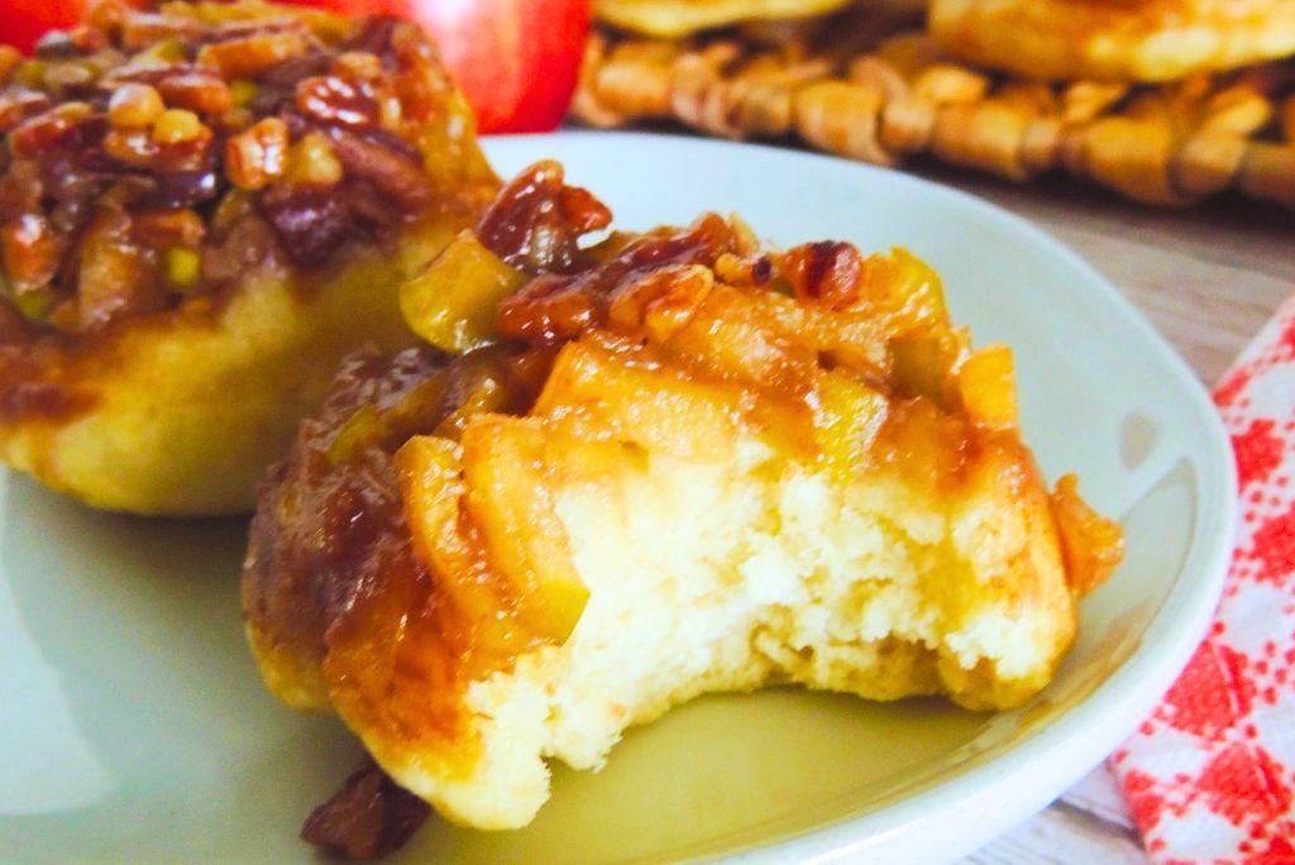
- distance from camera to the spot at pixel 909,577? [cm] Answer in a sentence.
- I'd estimate 17.0 cm.
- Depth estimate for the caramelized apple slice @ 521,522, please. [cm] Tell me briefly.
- Looks like 15.4 cm.
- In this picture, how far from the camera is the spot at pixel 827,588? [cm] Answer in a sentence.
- The spot at pixel 827,588 sits about 17.4 cm away.
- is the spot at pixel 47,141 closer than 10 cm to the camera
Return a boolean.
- false
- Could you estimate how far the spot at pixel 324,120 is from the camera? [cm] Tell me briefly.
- Looks like 20.3 cm.
